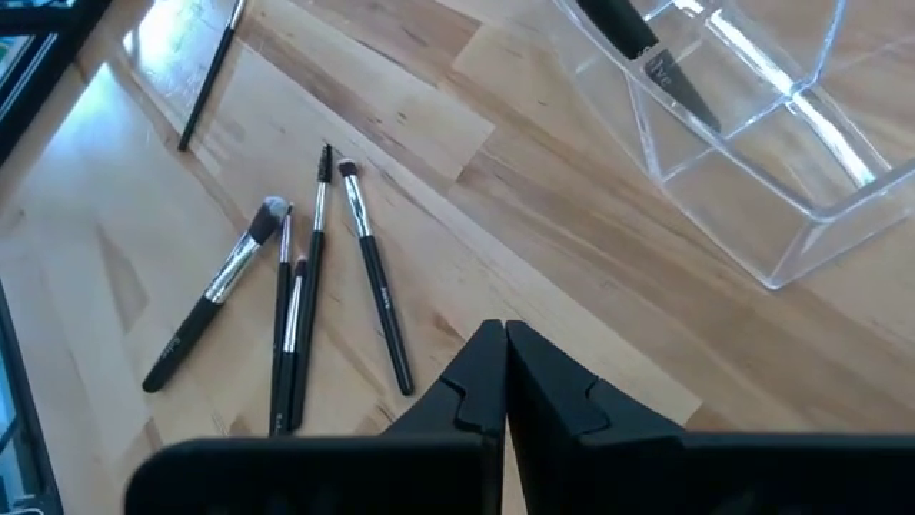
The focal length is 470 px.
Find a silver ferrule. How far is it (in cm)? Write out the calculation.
Position in the image: (226, 278)
Edge pixels: (211, 301), (252, 239)
Size in the image = √((252 - 211)² + (301 - 239)²) = 74 px
Actual size ≈ 4.6 cm
Distance from the camera = focal length × actual size / size in the image = 470 × 4.6 / 74 = 29.2 cm
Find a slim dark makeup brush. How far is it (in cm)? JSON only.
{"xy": [348, 169], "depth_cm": 26.2}
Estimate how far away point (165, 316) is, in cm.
30.8
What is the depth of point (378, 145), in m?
0.263
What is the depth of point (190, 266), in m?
0.310
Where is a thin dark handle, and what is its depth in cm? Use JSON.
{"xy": [195, 324], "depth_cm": 28.0}
